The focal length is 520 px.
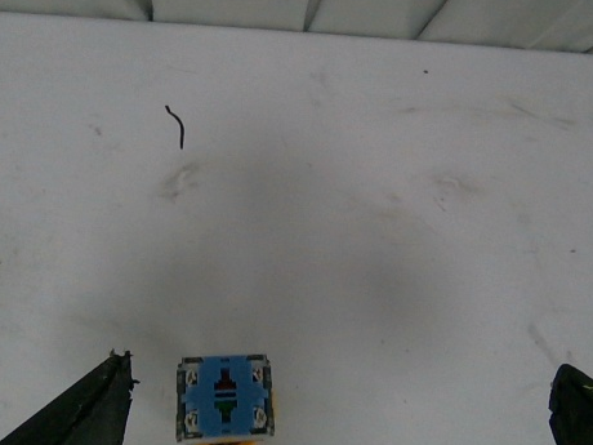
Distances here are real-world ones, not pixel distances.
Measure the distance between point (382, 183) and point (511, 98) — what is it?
0.431 ft

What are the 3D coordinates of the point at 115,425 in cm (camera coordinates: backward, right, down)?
(-9.0, -3.3, 3.6)

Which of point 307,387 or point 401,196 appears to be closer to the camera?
point 307,387

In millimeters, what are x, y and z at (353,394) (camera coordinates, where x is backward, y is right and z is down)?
(-264, 30, 89)

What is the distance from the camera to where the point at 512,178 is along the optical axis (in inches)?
13.62

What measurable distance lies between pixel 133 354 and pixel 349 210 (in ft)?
0.490

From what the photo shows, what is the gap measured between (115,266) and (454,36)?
28.7cm

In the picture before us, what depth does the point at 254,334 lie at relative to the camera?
0.271 metres

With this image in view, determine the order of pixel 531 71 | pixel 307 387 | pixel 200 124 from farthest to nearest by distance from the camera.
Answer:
pixel 531 71, pixel 200 124, pixel 307 387

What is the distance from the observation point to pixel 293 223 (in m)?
0.306

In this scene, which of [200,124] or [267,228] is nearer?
[267,228]

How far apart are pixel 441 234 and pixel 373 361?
0.094 meters

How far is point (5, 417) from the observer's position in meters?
0.235

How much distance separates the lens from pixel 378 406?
0.262m

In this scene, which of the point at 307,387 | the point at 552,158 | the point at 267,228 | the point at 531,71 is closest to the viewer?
the point at 307,387

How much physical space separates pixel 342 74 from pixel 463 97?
8.9 centimetres

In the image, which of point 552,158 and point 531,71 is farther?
point 531,71

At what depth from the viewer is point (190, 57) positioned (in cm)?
35.4

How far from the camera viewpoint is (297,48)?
1.220 ft

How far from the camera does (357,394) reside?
264mm

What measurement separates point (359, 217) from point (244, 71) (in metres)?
0.130

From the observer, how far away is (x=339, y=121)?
34.7 cm

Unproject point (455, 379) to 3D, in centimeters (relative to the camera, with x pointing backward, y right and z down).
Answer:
(-27.5, 8.6, 8.5)
